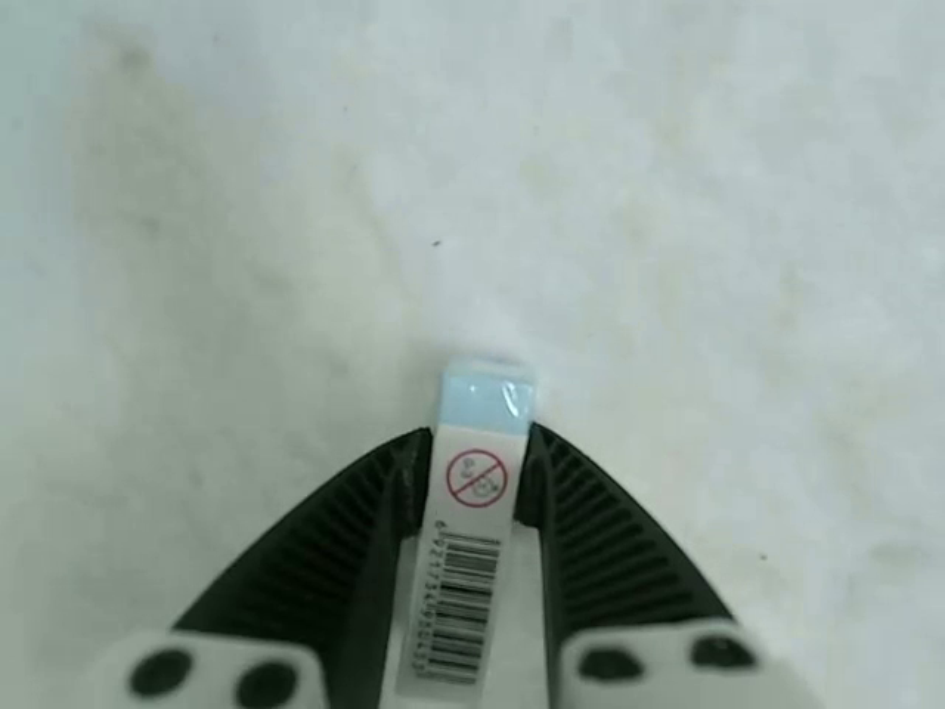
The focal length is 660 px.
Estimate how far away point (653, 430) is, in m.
0.145
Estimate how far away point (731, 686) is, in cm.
7.5
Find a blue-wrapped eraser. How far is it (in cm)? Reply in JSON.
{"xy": [488, 395], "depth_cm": 12.8}
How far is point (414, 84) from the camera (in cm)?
13.8
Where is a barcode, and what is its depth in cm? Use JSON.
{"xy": [454, 624], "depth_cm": 13.3}
